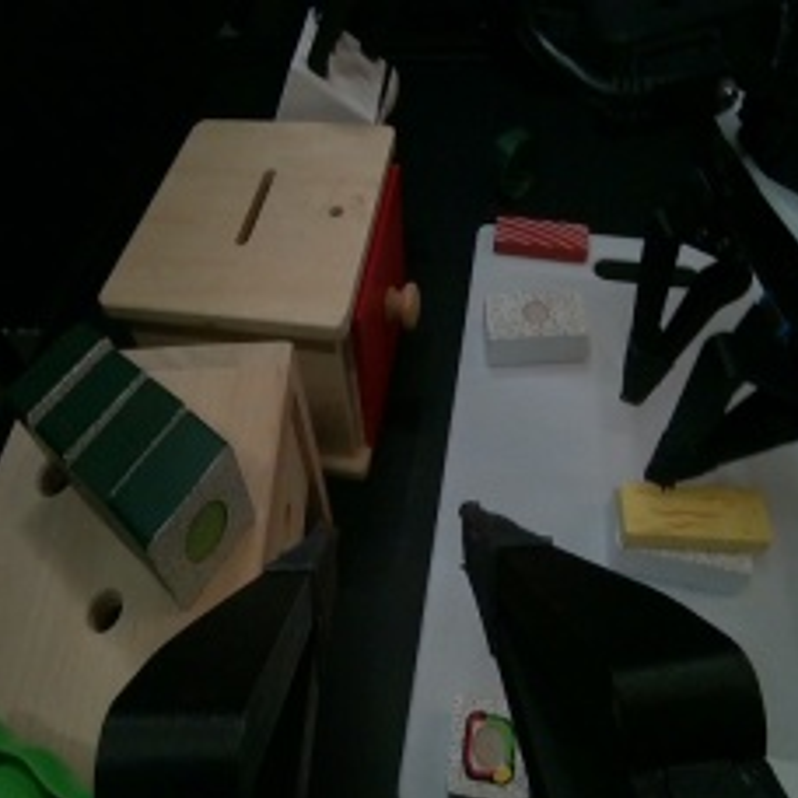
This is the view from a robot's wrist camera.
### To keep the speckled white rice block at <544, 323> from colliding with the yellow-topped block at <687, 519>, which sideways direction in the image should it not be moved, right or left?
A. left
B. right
B. right

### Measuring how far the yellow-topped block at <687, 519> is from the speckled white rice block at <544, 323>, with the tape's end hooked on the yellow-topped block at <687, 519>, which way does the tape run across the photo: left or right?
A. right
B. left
B. left

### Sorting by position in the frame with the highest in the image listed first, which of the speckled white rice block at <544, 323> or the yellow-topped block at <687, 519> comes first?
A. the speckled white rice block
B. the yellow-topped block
A. the speckled white rice block

